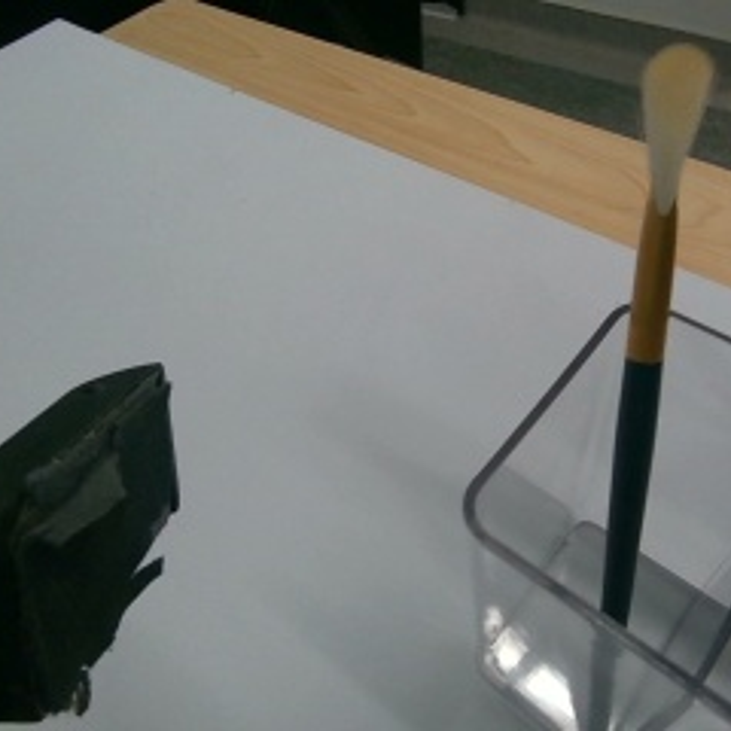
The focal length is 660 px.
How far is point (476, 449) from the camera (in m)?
0.23
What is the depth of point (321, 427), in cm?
24.5
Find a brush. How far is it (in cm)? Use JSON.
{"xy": [680, 68], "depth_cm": 10.8}
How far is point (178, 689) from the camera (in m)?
0.20
